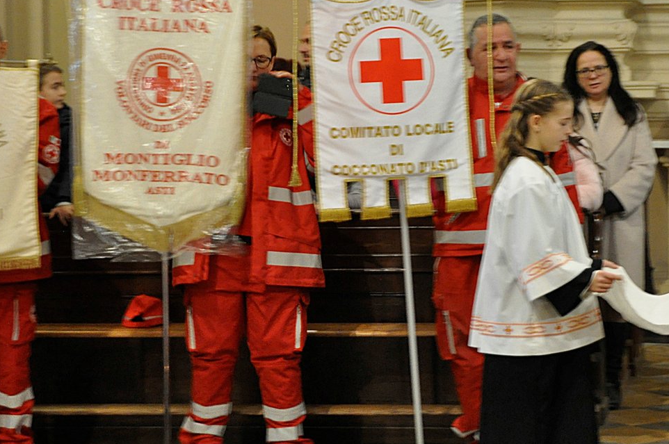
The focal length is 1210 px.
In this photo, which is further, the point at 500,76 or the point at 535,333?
the point at 500,76

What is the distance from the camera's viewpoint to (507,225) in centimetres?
403

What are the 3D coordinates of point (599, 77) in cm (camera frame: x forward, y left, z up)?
(583, -129, 70)

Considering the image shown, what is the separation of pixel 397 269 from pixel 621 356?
55.2 inches

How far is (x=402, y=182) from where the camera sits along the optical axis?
15.9 feet

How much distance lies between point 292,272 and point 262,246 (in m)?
0.16

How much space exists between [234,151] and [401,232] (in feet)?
2.56

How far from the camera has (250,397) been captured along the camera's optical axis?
545 centimetres

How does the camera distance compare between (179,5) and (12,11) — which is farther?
(12,11)

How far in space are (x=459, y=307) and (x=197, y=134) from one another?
1.26 m

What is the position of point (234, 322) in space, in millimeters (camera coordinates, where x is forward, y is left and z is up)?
(5008, 411, -413)

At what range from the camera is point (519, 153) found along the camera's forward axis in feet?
13.5

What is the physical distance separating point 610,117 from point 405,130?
157 centimetres

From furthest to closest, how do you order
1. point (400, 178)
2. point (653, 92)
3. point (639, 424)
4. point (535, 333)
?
point (653, 92) > point (639, 424) > point (400, 178) > point (535, 333)

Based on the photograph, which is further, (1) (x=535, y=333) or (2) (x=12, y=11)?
(2) (x=12, y=11)

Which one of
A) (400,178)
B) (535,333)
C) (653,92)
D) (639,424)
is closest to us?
(535,333)

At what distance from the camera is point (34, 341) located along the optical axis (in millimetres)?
5546

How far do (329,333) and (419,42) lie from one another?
1.37 metres

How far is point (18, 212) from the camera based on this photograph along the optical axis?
489 cm

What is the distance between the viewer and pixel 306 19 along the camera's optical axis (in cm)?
834

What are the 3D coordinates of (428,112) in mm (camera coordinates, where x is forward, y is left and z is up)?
(4773, -370, 432)

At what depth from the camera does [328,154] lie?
4802mm

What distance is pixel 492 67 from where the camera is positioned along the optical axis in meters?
4.82
